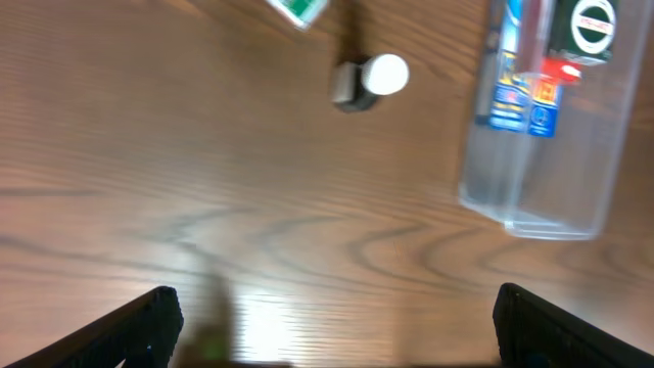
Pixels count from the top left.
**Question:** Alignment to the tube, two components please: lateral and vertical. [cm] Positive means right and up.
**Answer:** (3.3, 3.0)

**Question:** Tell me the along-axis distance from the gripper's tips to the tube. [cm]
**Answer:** 20.8

